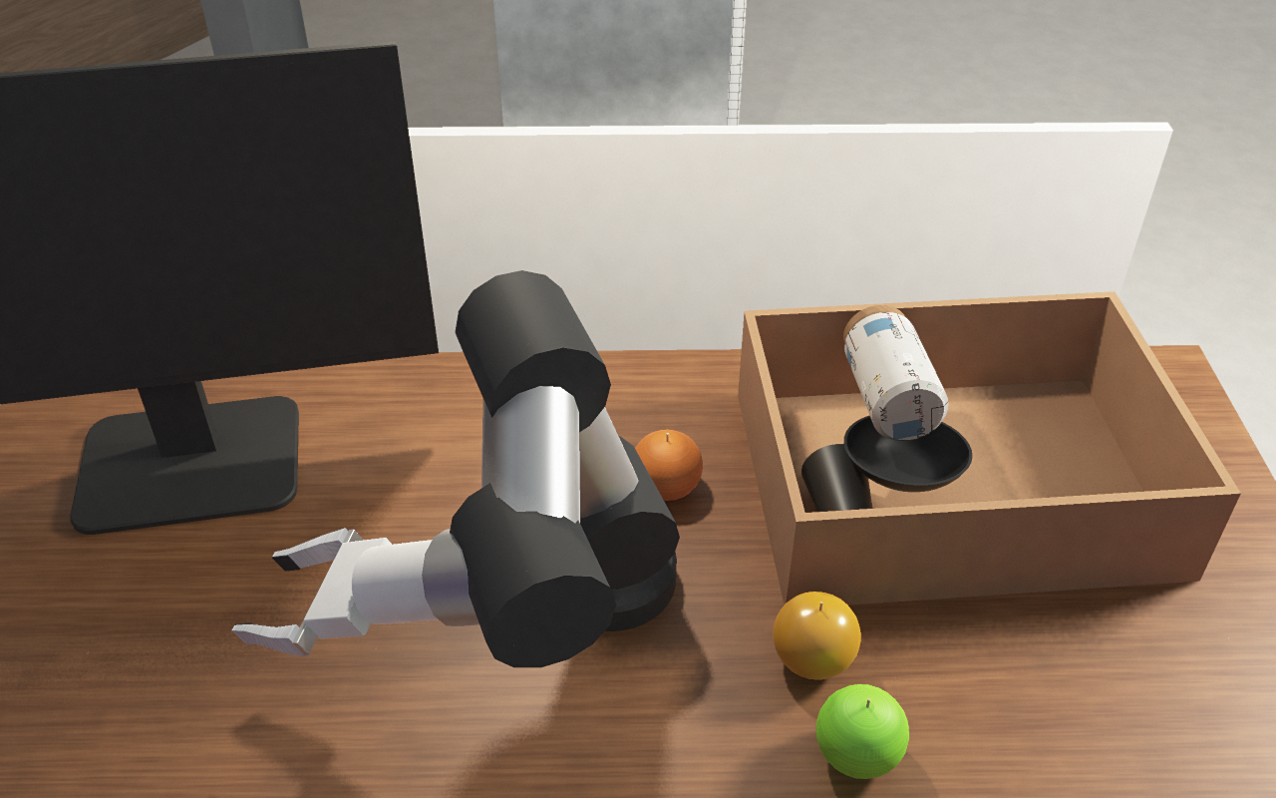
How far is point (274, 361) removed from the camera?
47.96 inches

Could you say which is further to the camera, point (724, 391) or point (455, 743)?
point (724, 391)

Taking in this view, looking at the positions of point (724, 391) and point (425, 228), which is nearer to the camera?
point (724, 391)

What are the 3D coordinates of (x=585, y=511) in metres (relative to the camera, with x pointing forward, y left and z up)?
(1.050, 0.044, -0.095)

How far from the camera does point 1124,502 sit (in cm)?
109.1

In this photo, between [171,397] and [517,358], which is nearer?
[517,358]

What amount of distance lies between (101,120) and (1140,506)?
95.2 centimetres

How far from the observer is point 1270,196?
3.115 metres

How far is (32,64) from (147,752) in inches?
111.94

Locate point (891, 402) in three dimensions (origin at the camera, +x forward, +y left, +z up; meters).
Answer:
(1.171, -0.241, -0.003)

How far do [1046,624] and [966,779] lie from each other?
0.626ft

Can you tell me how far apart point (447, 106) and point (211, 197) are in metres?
2.456

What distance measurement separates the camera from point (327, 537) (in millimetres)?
1019

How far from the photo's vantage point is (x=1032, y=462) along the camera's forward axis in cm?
129.2

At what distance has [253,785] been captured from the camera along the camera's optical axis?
101.3 centimetres

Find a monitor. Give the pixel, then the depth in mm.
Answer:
[203,260], 1129 mm

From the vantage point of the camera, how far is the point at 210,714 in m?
1.063

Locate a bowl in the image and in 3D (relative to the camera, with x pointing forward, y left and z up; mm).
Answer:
[908, 458], at (1224, -268, -59)

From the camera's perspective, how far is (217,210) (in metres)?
1.098
